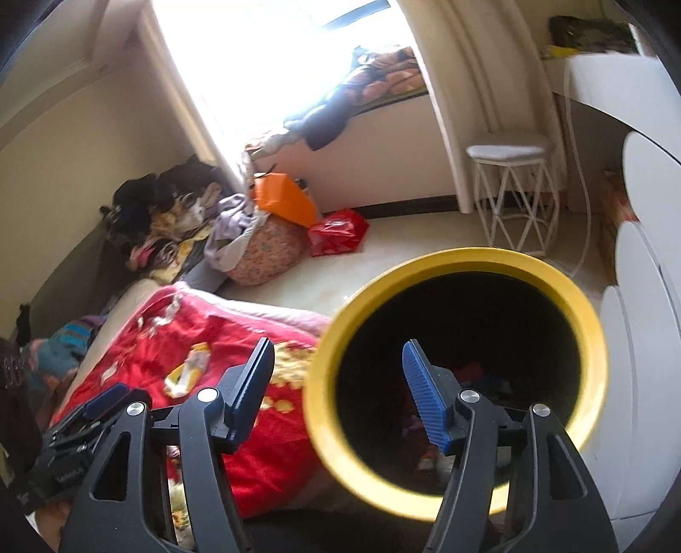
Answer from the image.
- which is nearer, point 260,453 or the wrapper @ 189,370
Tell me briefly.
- Point 260,453 sits closer.
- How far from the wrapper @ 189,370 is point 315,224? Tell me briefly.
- That's roughly 135.5 cm.
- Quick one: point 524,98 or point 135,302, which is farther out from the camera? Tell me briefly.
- It would be point 135,302.
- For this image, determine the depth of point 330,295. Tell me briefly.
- Its depth is about 122.8 cm.
